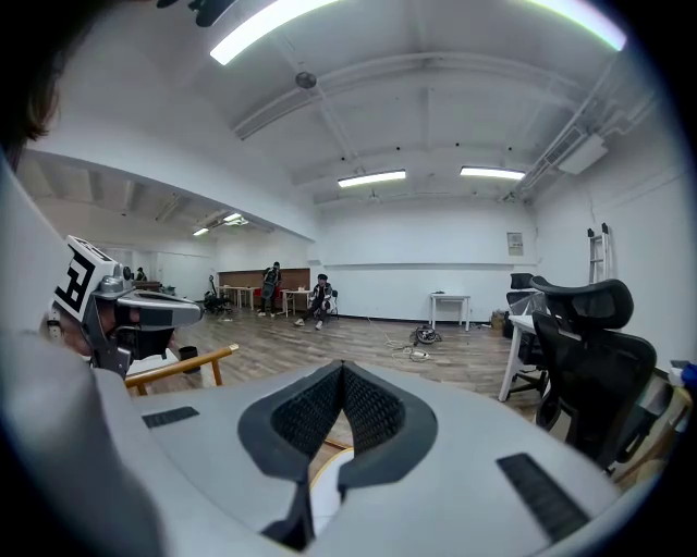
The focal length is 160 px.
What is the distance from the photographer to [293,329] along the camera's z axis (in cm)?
333.8

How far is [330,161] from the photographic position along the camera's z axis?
288.6 centimetres

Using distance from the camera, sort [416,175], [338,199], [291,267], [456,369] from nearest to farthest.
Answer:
[456,369]
[416,175]
[338,199]
[291,267]

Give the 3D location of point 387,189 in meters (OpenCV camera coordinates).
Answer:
(1.039, -2.273, 3.644)

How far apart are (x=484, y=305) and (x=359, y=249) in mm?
3409

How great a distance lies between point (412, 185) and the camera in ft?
11.008

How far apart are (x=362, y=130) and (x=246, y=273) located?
5.761 m

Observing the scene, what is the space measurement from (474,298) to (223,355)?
177.73 inches

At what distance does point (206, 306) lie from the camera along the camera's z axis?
15.037ft

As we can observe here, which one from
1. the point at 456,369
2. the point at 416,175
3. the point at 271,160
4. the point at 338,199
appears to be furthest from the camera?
the point at 338,199

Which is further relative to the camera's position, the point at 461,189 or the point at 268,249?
the point at 268,249

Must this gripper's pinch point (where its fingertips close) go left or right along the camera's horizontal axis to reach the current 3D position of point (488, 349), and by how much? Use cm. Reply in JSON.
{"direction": "right", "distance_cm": 222.0}

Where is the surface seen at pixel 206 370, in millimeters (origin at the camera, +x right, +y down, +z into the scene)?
(-1606, 1021, 1444)

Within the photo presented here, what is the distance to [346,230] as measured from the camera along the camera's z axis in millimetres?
4374

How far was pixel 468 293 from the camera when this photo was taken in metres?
3.371

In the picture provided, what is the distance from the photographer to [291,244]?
5031 millimetres

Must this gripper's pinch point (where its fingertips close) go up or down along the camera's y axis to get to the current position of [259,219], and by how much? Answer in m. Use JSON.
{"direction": "up", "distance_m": 1.199}

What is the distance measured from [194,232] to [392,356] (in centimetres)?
749.7

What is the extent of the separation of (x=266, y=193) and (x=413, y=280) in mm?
3704

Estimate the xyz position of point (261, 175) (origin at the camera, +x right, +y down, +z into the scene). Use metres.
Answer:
(-1.489, -1.936, 2.484)

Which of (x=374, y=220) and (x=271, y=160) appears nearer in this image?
(x=271, y=160)

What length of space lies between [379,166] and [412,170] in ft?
2.269

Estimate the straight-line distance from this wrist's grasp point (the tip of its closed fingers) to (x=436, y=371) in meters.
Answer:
2.108

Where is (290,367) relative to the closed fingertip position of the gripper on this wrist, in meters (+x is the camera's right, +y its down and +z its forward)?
(-0.645, 0.963, 1.698)

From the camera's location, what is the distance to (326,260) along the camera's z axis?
4.627m

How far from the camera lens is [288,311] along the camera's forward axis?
4.939m
